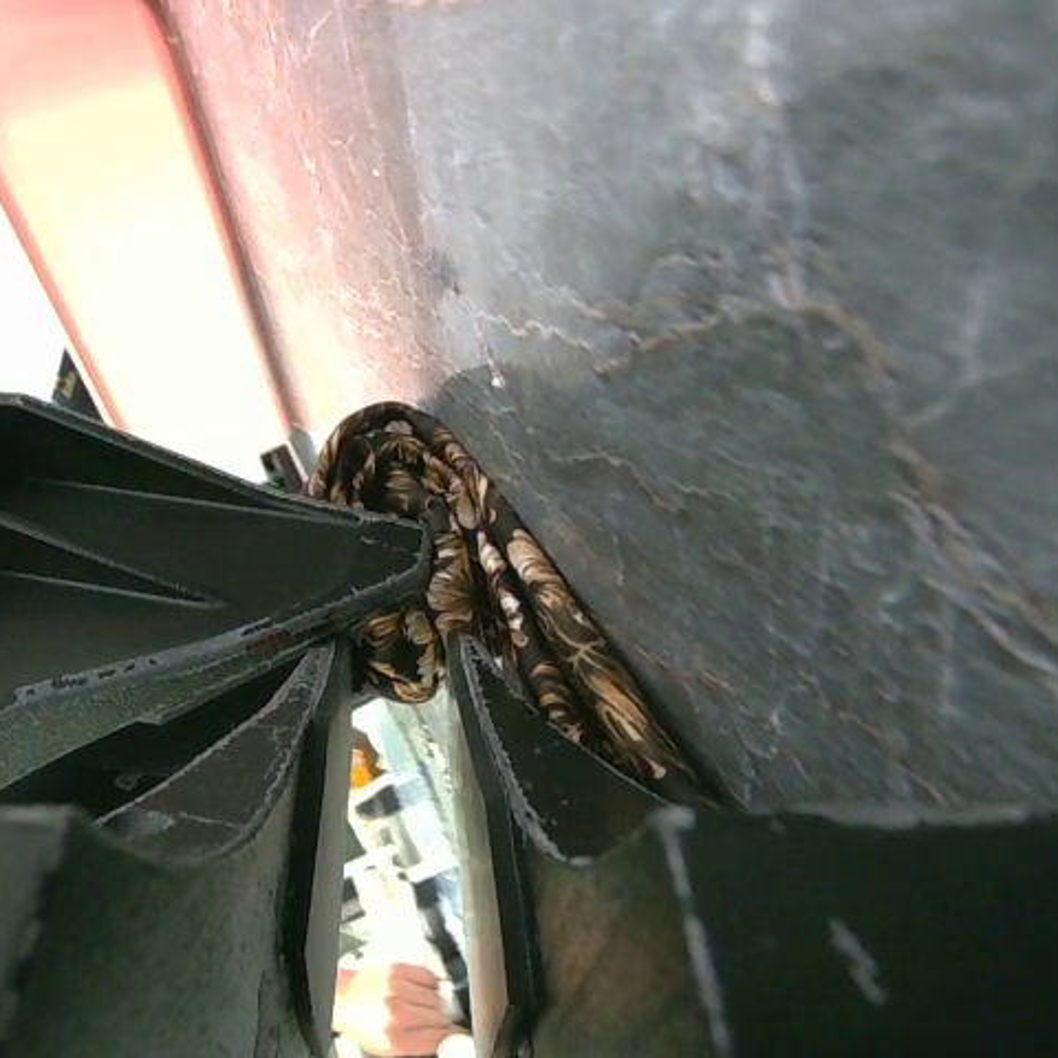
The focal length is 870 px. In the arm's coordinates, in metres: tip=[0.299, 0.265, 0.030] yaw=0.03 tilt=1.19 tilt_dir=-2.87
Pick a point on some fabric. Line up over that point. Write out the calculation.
Fabric: at (389, 461)
Spot straight below the gripper: (400, 651)
Offset right in the image ≈ -0.034 m
Offset up in the image ≈ 0.006 m
Image right, in the arm's axes = (cos(yaw), sin(yaw)) = (cos(0.03), sin(0.03)) = (1.000, 0.030)
Image up, in the arm's axes = (-sin(yaw), cos(yaw)) = (-0.030, 1.000)
Move = offset right · image right + offset up · image up = -0.034 · (1.000, 0.030) + 0.006 · (-0.030, 1.000) = (-0.034, 0.005) m
Target = tip + move = (0.299, 0.265) + (-0.034, 0.005) = (0.265, 0.270) m
Length of the move = √((-0.034)² + 0.005²) = 0.034 m
Lined up before the move (within 0.02 m)? 0.034 ≥ 0.02, so no
